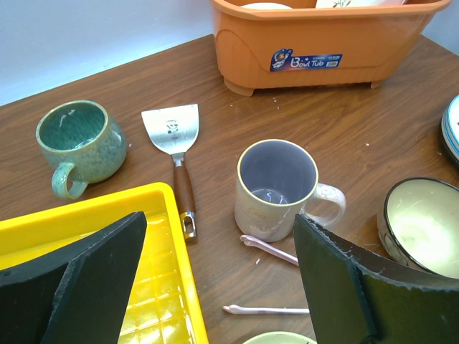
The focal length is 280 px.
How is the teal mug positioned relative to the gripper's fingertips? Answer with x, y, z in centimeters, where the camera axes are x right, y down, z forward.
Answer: (-24.0, -7.0, 25.9)
